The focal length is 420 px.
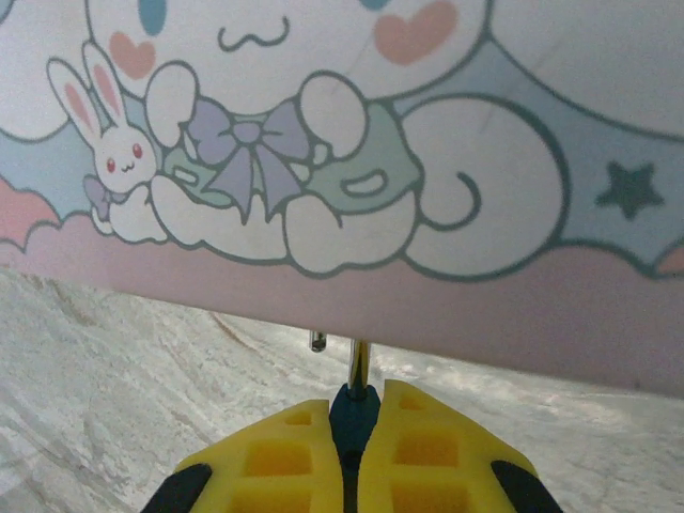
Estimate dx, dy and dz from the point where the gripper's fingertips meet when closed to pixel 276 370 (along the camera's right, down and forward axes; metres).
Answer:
(-0.027, 0.009, 0.069)

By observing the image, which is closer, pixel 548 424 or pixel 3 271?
pixel 548 424

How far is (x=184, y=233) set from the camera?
6.6 centimetres

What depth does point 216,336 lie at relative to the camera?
0.171 meters

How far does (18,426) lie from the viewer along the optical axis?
251mm

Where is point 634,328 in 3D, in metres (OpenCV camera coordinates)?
(0.031, 0.008, 0.045)

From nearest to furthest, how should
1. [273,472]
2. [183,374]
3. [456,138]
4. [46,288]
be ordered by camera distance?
[456,138] → [273,472] → [183,374] → [46,288]

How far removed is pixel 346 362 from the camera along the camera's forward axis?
0.489 ft

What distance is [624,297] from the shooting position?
0.145ft

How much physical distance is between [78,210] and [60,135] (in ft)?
0.043

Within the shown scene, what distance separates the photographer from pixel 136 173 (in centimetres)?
6.7

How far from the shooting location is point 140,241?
69 mm

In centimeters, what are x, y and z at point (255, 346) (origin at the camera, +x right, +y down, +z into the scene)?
(-3.4, 3.5, 16.4)

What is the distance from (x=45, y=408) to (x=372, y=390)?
0.235 m

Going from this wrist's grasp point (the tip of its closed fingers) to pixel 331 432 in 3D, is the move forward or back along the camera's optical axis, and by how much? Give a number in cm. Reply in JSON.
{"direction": "back", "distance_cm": 2.1}

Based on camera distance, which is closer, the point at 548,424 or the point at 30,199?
the point at 30,199

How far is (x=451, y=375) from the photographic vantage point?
0.134 m

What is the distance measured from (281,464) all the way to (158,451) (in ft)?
0.536

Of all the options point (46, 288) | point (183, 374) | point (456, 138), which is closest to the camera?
point (456, 138)

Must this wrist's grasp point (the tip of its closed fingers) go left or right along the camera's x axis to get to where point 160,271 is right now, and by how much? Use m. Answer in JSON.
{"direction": "left", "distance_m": 0.031}

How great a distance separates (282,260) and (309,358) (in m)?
0.102

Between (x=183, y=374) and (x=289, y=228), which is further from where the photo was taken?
(x=183, y=374)

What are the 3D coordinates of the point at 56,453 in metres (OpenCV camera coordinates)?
(-0.167, 0.114, 0.240)

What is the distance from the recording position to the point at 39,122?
0.072 metres

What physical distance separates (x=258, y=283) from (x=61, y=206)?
0.043 metres

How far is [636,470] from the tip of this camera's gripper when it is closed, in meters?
0.090
